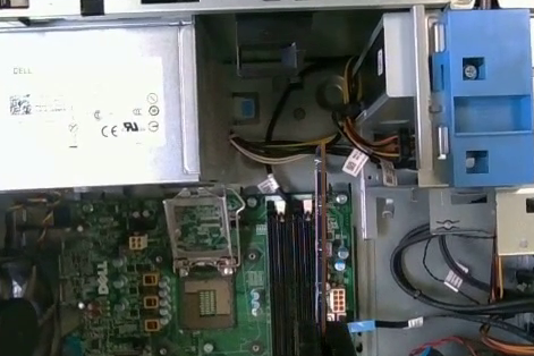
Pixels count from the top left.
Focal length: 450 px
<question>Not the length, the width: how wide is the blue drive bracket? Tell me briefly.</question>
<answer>4.3 centimetres, roughly.</answer>
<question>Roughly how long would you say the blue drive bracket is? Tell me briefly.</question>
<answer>Approximately 8.1 centimetres.</answer>
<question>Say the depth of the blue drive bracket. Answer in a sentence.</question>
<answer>It's roughly 20.7 centimetres from the lens.</answer>
